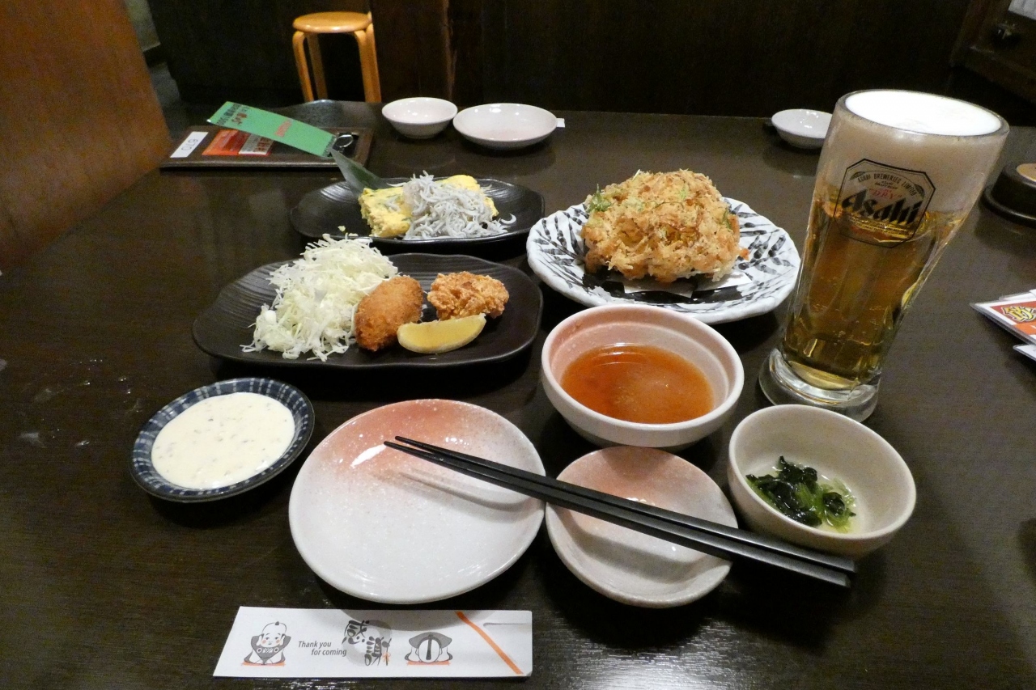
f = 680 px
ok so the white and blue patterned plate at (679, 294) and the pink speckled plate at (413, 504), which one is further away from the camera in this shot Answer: From the camera's viewpoint, the farther of the white and blue patterned plate at (679, 294) and the pink speckled plate at (413, 504) is the white and blue patterned plate.
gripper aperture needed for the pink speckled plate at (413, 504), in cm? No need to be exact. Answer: From the image, the width of the pink speckled plate at (413, 504) is estimated at 12 cm.
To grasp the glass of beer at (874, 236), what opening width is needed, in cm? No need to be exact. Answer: The estimated width of the glass of beer at (874, 236) is 7 cm.
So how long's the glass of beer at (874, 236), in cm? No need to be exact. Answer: Physically, the glass of beer at (874, 236) is about 17 cm in length.
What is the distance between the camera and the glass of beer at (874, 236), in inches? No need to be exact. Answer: The distance from the camera to the glass of beer at (874, 236) is 14 in.
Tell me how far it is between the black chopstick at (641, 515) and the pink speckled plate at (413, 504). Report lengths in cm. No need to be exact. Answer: The segment joining the black chopstick at (641, 515) and the pink speckled plate at (413, 504) has a length of 11 cm.
